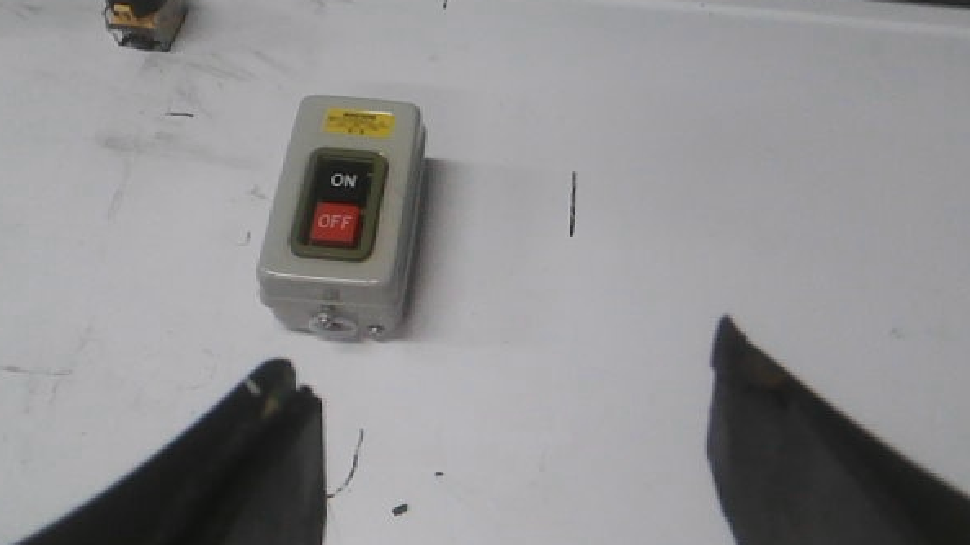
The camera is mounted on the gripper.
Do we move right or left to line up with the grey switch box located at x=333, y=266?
Left.
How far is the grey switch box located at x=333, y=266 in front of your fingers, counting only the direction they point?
About 18.6 cm.
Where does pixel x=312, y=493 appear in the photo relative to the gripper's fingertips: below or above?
Below.
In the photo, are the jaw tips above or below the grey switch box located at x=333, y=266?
Below.
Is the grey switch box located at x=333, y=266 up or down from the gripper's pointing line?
Down.
